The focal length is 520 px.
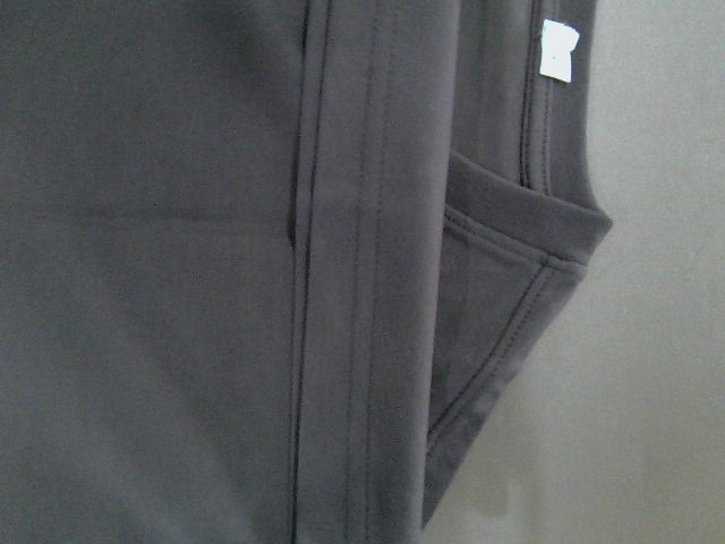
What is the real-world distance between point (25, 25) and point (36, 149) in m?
0.038

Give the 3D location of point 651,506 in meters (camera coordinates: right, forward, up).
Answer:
(0.098, 0.178, -0.080)

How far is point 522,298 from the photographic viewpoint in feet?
0.577

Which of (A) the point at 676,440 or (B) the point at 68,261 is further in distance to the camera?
(A) the point at 676,440

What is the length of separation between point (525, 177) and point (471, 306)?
0.157 feet

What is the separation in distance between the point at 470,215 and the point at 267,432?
95mm

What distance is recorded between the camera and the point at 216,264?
164 mm

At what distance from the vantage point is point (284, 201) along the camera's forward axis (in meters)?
0.168

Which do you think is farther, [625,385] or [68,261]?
[625,385]

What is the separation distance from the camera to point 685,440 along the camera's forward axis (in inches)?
7.11

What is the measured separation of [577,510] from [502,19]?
16.6 centimetres

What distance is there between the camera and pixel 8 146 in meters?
0.158

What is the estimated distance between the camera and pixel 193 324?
0.529 feet

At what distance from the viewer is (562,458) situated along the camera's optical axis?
17.5cm

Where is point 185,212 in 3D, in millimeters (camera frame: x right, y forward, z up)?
(-56, 164, 18)

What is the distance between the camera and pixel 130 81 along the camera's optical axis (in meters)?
0.164

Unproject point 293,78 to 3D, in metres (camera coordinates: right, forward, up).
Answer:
(-0.023, 0.169, 0.062)

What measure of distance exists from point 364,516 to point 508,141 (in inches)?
5.13

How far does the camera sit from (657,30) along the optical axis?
0.186m

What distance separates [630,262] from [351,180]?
0.100 metres
